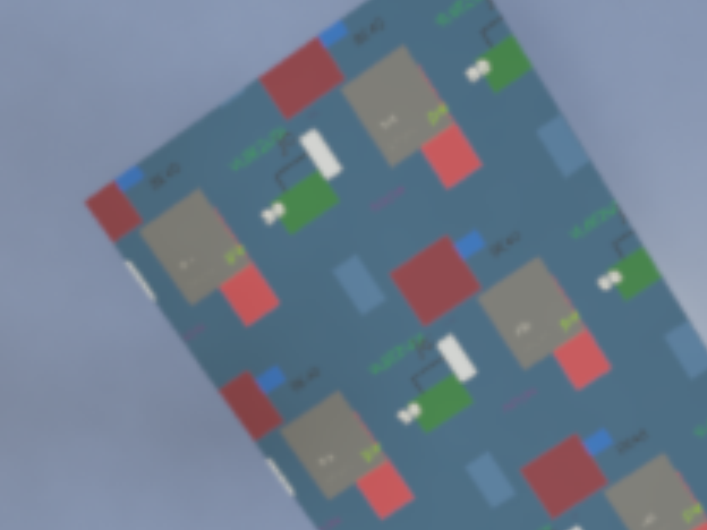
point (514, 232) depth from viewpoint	21.7 cm
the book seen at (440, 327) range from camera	21.7 cm
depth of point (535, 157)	21.7 cm
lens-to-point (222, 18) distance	23.3 cm
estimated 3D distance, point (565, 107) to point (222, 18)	10.0 cm
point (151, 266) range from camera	22.0 cm
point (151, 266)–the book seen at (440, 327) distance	8.2 cm
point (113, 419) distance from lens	23.0 cm
